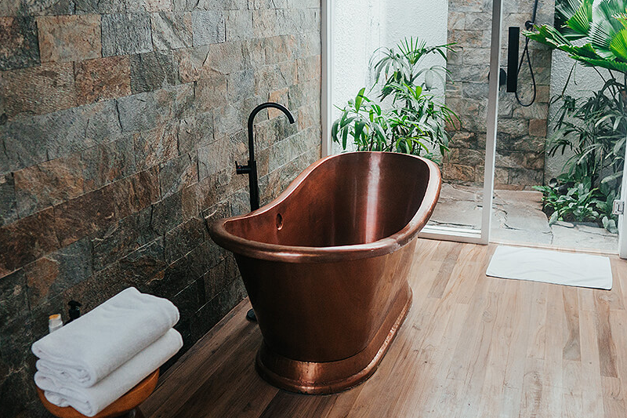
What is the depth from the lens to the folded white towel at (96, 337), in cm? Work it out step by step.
Edge pixels: (46, 374), (170, 301)
Physical size parallel to the image plane ≈ 35.7 cm
Apparent size = √((170 − 46)² + (374 − 301)²) = 144 px
Focal length ≈ 680 px
Depth = focal length × physical size / apparent size = 680 × 35.7 / 144 = 168.6 cm
